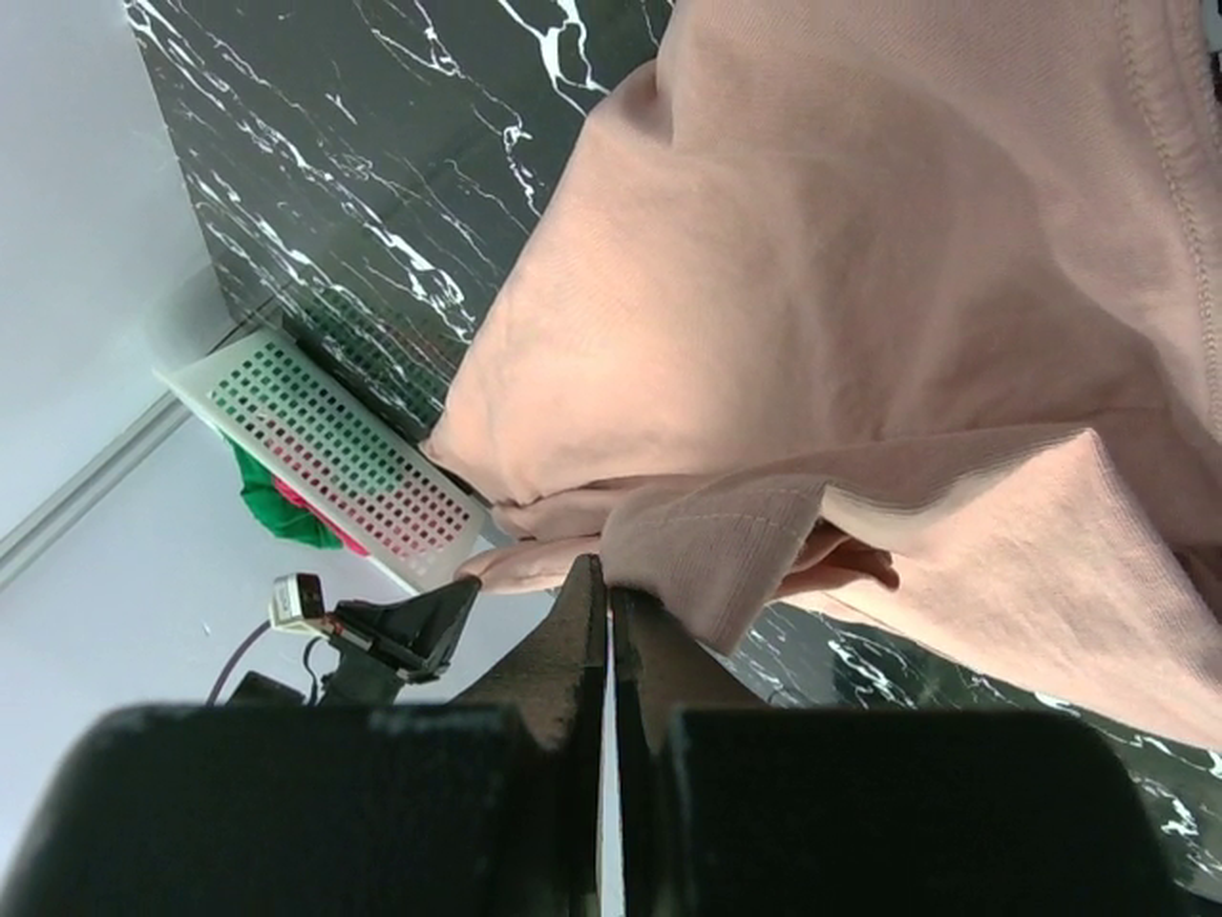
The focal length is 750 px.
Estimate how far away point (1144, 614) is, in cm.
17.0
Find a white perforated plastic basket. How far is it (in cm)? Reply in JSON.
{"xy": [256, 390], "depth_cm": 66.6}
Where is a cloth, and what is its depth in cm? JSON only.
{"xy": [846, 339], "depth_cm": 21.6}
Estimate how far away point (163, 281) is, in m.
0.625
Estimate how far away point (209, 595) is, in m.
0.839
